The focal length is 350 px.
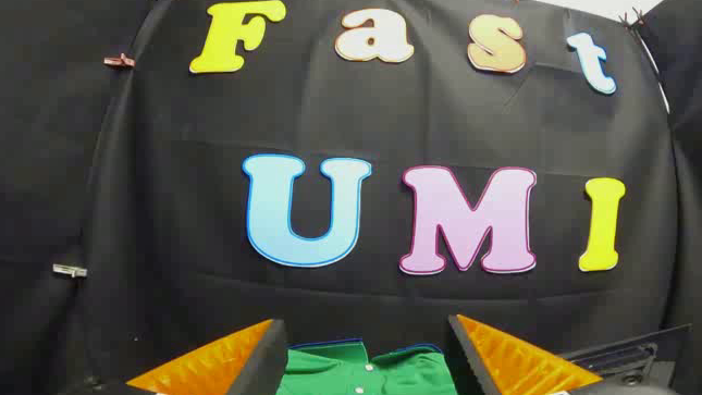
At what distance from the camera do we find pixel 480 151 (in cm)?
90.5

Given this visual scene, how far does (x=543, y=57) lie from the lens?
0.94 m

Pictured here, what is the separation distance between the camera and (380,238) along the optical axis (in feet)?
2.93

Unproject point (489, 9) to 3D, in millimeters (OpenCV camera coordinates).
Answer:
(485, -755, 996)

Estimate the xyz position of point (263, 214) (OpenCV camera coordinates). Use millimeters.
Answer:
(-233, 56, 921)

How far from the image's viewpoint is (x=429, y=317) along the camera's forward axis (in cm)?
84.8

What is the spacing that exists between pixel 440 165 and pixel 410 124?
15.5cm

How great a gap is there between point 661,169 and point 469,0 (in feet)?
3.21

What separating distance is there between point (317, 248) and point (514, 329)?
591 millimetres

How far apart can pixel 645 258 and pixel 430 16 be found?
116.8 cm

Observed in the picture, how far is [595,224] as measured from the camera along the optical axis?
0.84m

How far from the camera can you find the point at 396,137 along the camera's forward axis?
93.1cm

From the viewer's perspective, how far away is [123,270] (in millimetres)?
887

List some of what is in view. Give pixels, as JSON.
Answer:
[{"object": "dark panel", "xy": [629, 359]}]

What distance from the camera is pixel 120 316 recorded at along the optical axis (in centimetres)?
84.8
